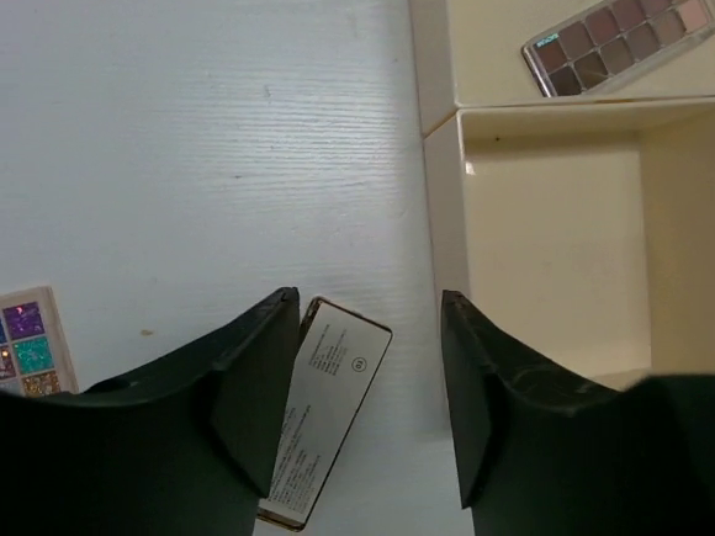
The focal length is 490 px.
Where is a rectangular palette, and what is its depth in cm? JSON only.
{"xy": [663, 15], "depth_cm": 30.7}
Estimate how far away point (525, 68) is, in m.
0.30
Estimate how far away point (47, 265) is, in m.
0.26
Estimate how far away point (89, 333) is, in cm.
26.4
